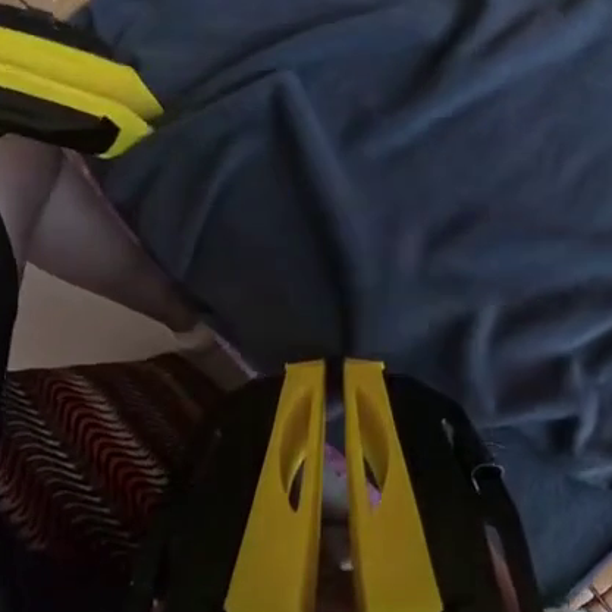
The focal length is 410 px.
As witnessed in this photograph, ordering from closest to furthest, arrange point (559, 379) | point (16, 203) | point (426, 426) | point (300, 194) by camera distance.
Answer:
point (426, 426)
point (559, 379)
point (300, 194)
point (16, 203)

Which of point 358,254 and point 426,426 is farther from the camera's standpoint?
point 358,254

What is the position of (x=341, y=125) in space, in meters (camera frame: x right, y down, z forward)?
(0.015, -0.085, 0.185)

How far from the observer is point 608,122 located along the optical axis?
15.8 cm

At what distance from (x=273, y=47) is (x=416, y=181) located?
10.7 centimetres

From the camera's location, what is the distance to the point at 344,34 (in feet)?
0.624

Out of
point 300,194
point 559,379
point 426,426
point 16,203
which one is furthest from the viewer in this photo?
point 16,203

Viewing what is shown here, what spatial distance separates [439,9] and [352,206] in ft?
0.401

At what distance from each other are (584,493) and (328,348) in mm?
134

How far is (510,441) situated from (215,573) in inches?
5.54

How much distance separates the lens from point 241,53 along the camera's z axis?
0.201 metres

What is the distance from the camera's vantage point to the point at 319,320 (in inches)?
6.99

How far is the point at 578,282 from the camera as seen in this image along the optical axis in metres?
0.154

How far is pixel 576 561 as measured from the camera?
0.453ft

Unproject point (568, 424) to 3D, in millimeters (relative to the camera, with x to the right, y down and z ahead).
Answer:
(113, 48, 149)

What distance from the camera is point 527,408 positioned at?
0.153 metres

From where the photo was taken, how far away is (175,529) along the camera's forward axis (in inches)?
2.64

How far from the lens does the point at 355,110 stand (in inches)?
7.25

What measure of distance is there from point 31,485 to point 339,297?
0.898 feet

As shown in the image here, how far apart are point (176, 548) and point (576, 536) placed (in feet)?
0.574

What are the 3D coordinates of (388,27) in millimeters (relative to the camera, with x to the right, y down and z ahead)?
(39, -145, 186)

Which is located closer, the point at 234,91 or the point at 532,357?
the point at 532,357

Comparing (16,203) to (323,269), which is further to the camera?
(16,203)
